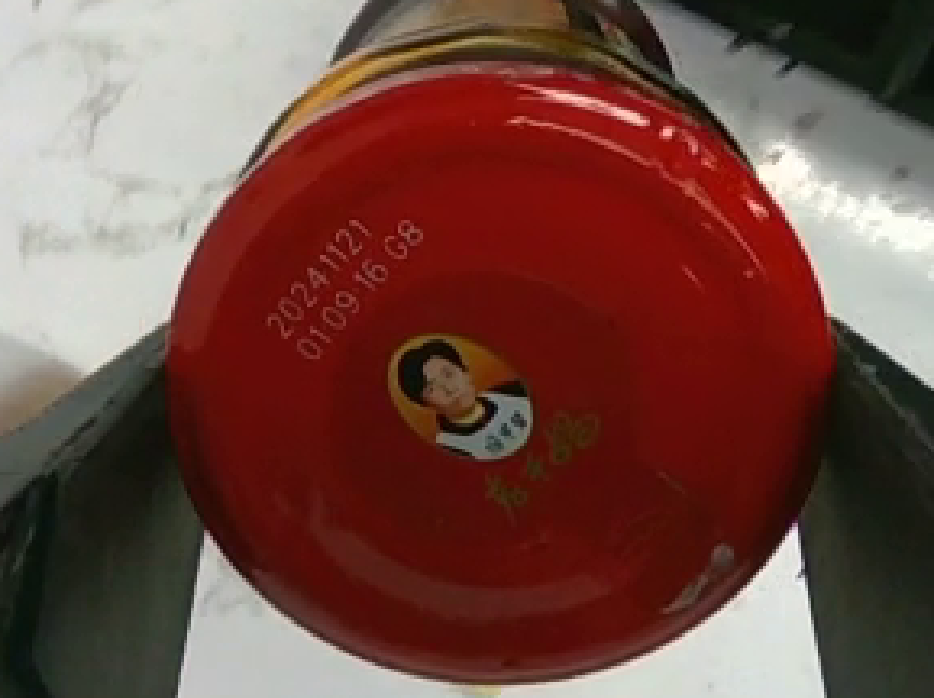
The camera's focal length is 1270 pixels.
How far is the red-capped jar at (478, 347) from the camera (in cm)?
12.3
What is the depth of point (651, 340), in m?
0.120
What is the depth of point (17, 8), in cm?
47.3
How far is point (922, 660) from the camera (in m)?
0.095
